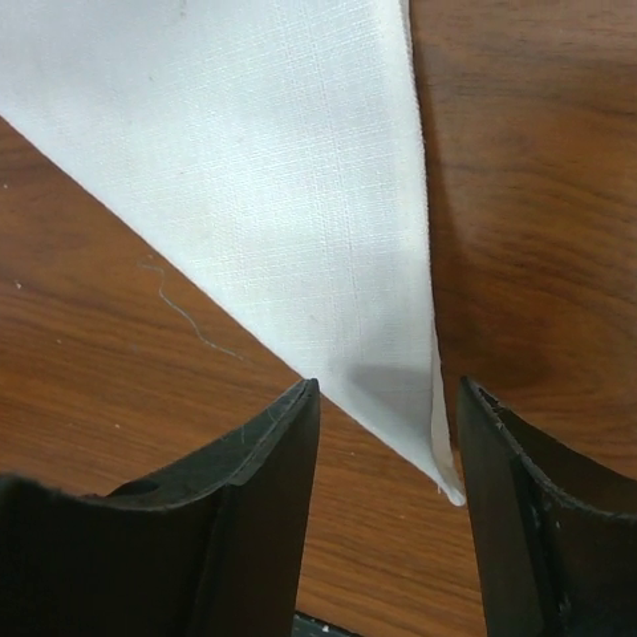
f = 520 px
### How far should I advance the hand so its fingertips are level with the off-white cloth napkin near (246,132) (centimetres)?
approx. 7.0 centimetres

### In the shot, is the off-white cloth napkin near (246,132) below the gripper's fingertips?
no

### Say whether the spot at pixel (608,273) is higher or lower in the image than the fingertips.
higher

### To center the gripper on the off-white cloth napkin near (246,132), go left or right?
left

